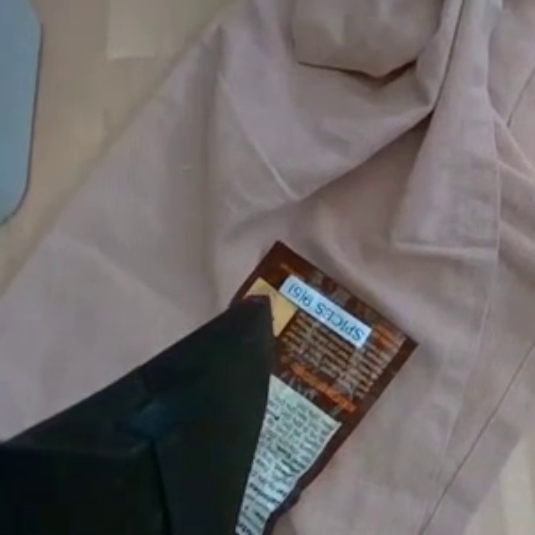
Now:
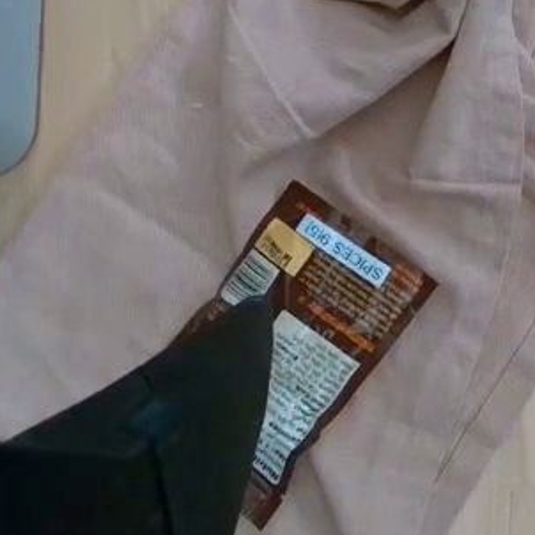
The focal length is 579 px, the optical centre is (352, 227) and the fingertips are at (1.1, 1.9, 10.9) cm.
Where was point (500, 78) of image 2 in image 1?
[477, 146]
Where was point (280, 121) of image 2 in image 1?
[265, 184]
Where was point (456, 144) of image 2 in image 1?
[435, 208]
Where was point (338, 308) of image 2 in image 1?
[319, 368]
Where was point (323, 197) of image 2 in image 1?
[306, 258]
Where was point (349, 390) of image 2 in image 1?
[330, 451]
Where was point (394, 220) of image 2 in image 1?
[374, 281]
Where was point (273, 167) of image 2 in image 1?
[258, 228]
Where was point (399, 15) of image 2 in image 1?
[381, 84]
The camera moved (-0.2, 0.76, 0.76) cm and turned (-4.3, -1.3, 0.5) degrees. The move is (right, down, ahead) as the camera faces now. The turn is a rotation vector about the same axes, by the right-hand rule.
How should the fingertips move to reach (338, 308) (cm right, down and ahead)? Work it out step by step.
In image 1: (319, 368)
Lens distortion: small, but there's too little parallax to triangulate reliably
Depth ≈ 23.7 cm
Right of the camera = (x - centre x) × depth / focal length = (338 - 352) × 23.7 / 579 = -0.6 cm
Down from the camera = (y - centre y) × depth / focal length = (308 - 227) × 23.7 / 579 = 3.3 cm
Offset = (right, down, depth) - fingertips = (-0.6, 3.3, 23.7) - (1.1, 1.9, 10.9) = (-1.7, 1.4, 12.8) cm
Would closing now pinch that exact spot? no
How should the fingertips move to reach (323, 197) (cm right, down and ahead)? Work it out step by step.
In image 1: (306, 258)
Lens distortion: small
Without the rotation = (306, 258) rotated by (4.3, 1.3, -0.5) degrees = (319, 215)
Parallax in y = 215 - 197 = 18 px
Pixels from centre = 215 - 227 = -12 px
Depth = (focal length × move down - pixels from centre × move ahead) / parallax = (579 × 0.76 - (-12) × 0.76) / 18 = (440.04 - (-9.12)) / 18 = 449.16 / 18 = 25.0 cm
Right of the camera = (x - centre x) × depth / focal length = (323 - 352) × 25.0 / 579 = -1.3 cm
Down from the camera = (y - centre y) × depth / focal length = (197 - 227) × 25.0 / 579 = -1.3 cm
Offset = (right, down, depth) - fingertips = (-1.3, -1.3, 25.0) - (1.1, 1.9, 10.9) = (-2.4, -3.2, 14.1) cm
Would closing now pinch that exact spot? no
